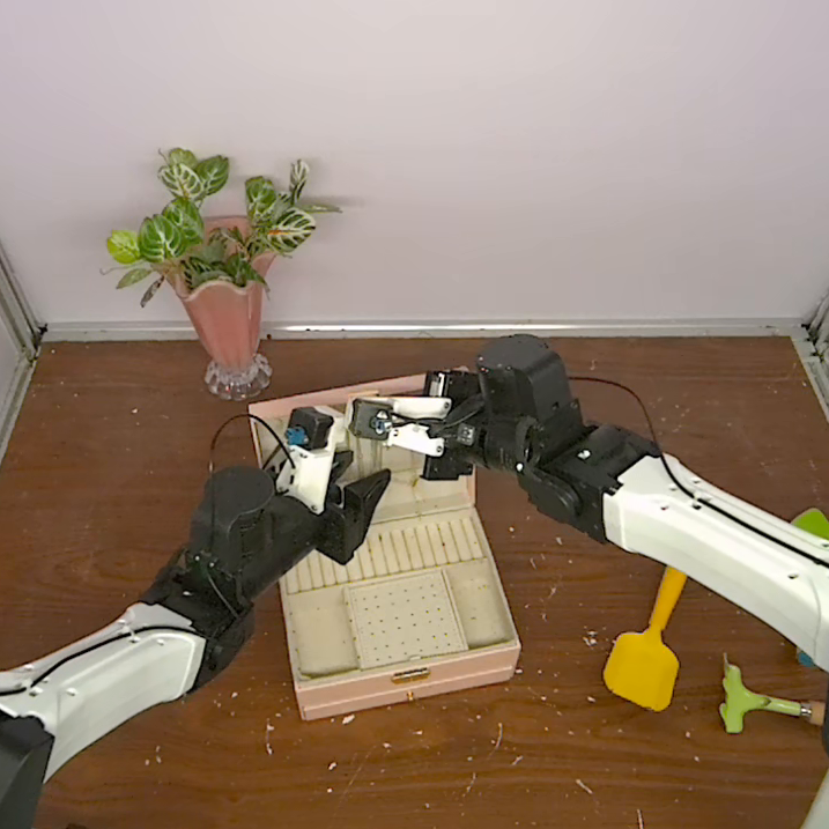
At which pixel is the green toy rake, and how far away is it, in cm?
(732, 715), 86.5 cm
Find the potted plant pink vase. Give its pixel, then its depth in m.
(219, 266), 1.034 m
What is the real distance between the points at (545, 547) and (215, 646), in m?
0.480
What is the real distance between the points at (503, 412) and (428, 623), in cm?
29.8
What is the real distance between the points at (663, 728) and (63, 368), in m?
0.913
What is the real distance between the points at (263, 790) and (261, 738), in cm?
5.0
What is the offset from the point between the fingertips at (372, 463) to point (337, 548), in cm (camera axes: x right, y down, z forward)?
-3.3, 7.4, -7.1
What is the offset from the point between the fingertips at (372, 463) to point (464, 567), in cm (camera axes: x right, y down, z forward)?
9.9, 11.8, 6.7
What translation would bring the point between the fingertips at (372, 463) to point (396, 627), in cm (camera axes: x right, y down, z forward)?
2.4, 17.0, 2.0
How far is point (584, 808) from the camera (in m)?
0.823
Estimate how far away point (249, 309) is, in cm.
103.9
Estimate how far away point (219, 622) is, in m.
0.649
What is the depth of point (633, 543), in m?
0.605
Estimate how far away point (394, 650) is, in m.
0.846
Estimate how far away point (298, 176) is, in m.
0.990
